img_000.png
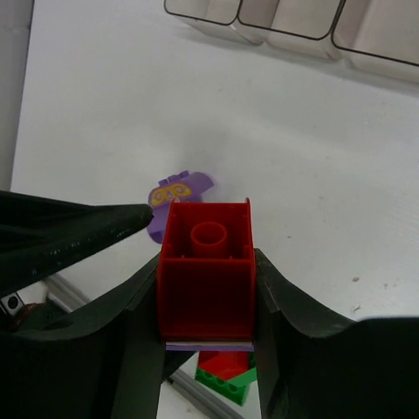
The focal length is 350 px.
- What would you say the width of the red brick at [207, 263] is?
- 1.3 inches.
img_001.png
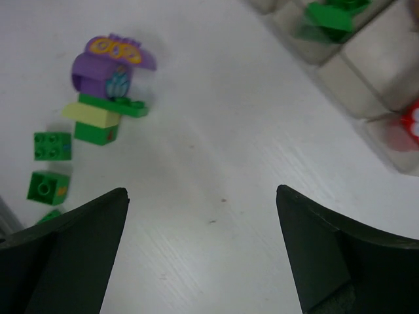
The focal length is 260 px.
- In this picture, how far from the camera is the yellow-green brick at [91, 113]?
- 10.0 inches.
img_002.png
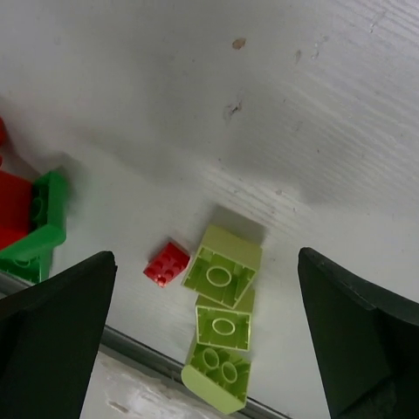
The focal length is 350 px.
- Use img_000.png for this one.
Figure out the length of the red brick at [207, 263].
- 2.1 inches.
